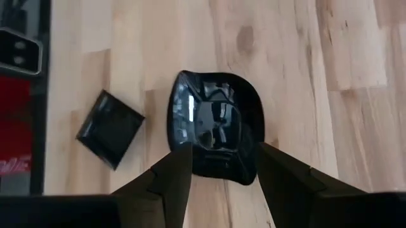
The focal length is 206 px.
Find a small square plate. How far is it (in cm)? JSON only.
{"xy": [110, 128], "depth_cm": 21.3}
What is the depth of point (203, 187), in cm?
19.4
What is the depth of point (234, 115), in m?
0.17
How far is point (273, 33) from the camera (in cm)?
19.4
